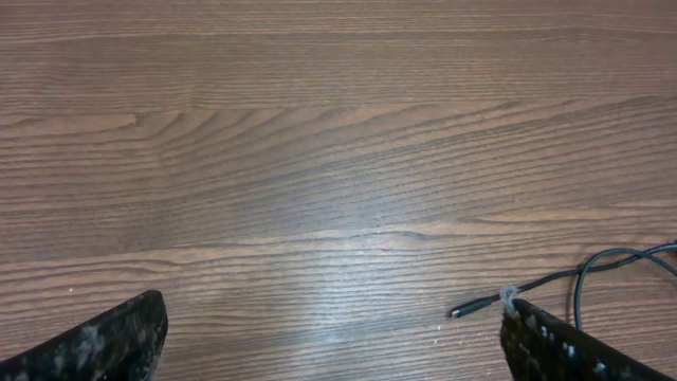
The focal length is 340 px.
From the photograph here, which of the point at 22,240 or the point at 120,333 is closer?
the point at 120,333

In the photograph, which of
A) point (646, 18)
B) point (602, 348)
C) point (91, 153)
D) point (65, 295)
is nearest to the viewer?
point (602, 348)

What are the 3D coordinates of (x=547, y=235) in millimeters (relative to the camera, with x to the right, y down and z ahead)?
(187, 39, 307)

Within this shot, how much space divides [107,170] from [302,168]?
0.520 feet

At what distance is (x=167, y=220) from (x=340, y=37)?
0.807 feet

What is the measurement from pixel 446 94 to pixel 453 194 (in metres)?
0.109

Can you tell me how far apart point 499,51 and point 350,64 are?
17.3 cm

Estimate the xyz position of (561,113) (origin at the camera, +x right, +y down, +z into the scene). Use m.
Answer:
(0.234, -0.082, 0.359)

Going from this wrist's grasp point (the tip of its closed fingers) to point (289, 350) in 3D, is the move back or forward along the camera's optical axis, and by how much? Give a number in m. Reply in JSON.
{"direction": "forward", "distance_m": 0.153}

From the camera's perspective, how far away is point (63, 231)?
0.258 meters

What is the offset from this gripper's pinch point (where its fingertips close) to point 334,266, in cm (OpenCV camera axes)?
(-0.3, 2.6, 17.9)

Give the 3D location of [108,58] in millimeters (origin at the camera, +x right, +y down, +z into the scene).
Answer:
(-215, -124, 317)

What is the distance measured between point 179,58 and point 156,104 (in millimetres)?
54

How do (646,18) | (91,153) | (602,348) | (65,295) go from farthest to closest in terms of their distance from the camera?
(646,18) > (91,153) > (65,295) > (602,348)

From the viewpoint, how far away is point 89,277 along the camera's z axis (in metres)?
0.249

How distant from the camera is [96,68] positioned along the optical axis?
12.27 inches

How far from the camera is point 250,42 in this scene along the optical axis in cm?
34.3

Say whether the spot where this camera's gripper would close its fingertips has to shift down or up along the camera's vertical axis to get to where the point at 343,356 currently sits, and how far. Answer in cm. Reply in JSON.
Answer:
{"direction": "down", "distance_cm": 8.7}

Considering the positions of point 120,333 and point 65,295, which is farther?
point 65,295

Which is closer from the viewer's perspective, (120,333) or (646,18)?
(120,333)

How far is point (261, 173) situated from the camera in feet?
0.967

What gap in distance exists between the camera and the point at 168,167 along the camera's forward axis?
28.6 cm

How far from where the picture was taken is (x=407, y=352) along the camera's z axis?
0.845 ft

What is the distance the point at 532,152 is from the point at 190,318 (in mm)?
337

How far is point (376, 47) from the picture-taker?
1.185 feet

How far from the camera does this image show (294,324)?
255 millimetres

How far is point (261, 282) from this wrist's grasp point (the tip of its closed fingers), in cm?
18.1
